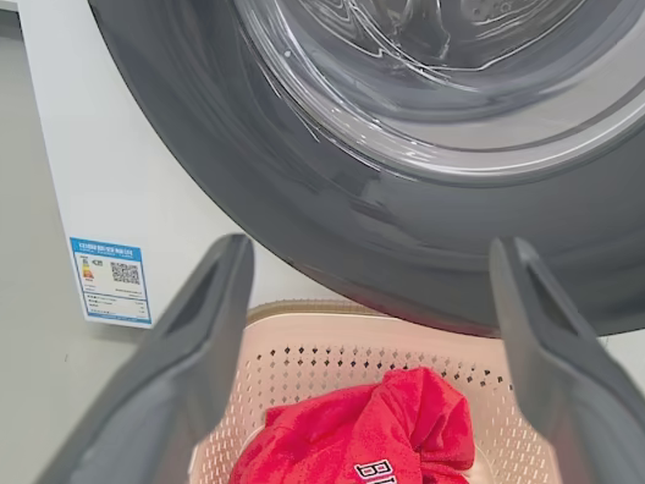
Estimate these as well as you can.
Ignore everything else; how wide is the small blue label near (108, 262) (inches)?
~2.4in

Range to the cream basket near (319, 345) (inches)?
~19.4in

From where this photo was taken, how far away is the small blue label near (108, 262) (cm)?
~52.5cm

